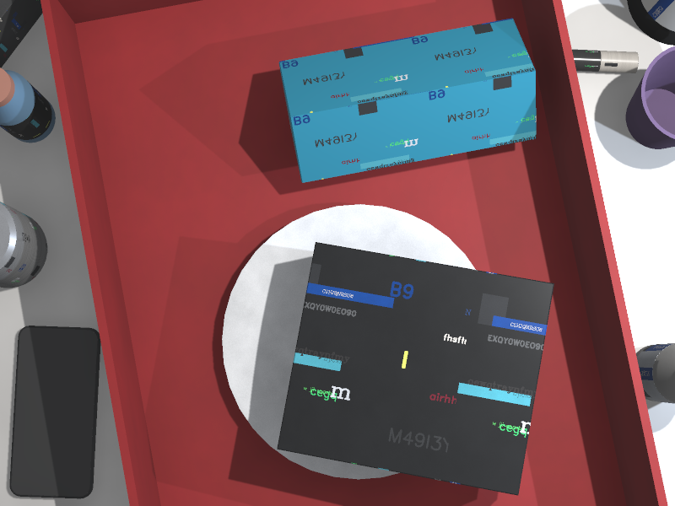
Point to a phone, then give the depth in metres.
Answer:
[55, 411], 1.103 metres

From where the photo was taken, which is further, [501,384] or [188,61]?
[188,61]

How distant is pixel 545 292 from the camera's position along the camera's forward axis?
100.7 centimetres

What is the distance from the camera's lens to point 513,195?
1.128 meters

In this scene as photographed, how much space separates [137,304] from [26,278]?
0.095m

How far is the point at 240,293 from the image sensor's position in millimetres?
1099

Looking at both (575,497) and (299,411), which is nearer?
(299,411)

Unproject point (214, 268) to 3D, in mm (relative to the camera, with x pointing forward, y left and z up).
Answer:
(1120, 105, -13)

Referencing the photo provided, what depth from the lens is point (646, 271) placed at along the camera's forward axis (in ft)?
3.696

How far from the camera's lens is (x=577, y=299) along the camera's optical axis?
3.677 ft

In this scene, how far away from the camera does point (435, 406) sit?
1.005 m

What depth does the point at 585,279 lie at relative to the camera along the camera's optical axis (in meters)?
1.097

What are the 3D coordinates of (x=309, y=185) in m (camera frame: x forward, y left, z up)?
(1.127, 0.024, 0.058)

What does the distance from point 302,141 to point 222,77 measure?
0.422 ft

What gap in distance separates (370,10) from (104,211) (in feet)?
0.949

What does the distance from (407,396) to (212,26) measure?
0.372 meters

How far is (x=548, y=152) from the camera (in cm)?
113.2
